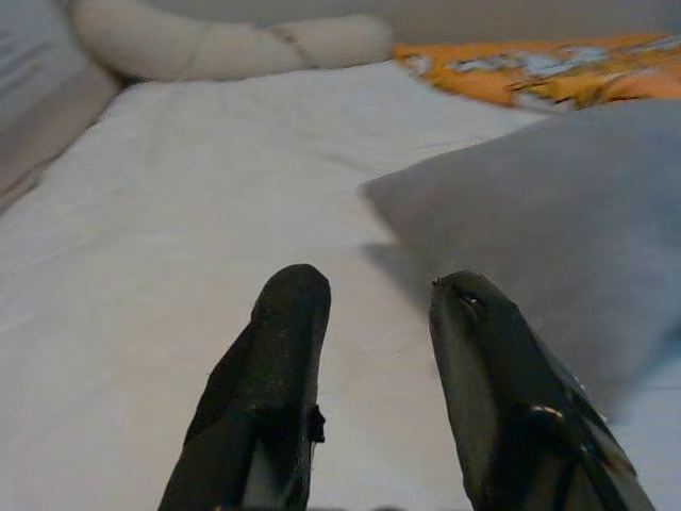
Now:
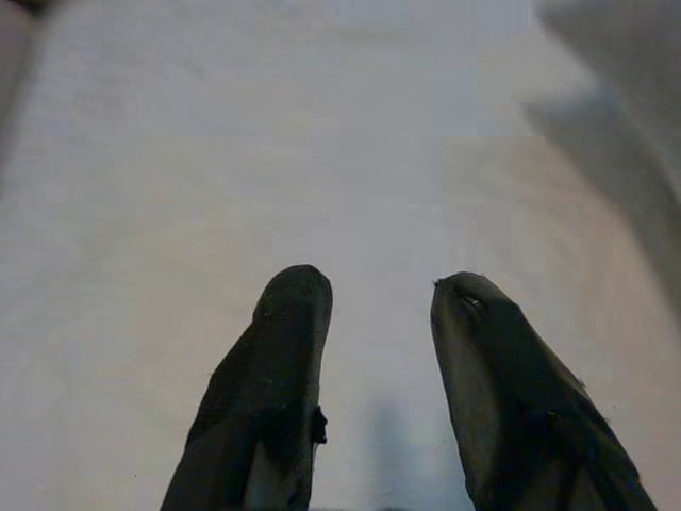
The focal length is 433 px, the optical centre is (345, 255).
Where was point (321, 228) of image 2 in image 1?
[257, 260]
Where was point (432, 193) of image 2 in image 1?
[339, 257]
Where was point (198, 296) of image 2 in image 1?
[152, 280]
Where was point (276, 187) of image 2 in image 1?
[236, 230]
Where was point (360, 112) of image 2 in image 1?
[313, 200]
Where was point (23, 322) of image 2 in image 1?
[12, 269]
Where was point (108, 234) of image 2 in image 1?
[101, 230]
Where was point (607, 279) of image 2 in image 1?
[427, 327]
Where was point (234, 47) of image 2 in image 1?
[244, 141]
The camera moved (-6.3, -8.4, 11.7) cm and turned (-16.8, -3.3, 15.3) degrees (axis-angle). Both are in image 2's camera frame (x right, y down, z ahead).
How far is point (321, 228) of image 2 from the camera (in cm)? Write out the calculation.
In image 1: (257, 260)
Lens distortion: small
With the camera's turn undone = (257, 260) rotated by (16.8, 3.3, -15.3) degrees = (267, 153)
Parallax in y = 153 − 228 = -75 px
Pixels from centre = 153 − 255 = -102 px
Depth = (focal length × move down − pixels from centre × move ahead) ÷ parallax = (433 × (-8.4) − (-102) × 11.7) ÷ (-75) = (-3637.2 − (-1193.4)) ÷ (-75) = -2443.8 ÷ (-75) = 32.6 cm
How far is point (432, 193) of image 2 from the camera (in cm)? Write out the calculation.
In image 1: (339, 257)
Lens distortion: small
With the camera's turn undone = (339, 257) rotated by (16.8, 3.3, -15.3) degrees = (347, 126)
Parallax in x = 347 − 432 = -85 px
Pixels from centre = 347 − 345 = 2 px
Depth = (focal length × move right − pixels from centre × move ahead) ÷ parallax = (433 × (-6.3) − 2 × 11.7) ÷ (-85) = (-2727.9 − 23.4) ÷ (-85) = -2751.3 ÷ (-85) = 32.4 cm
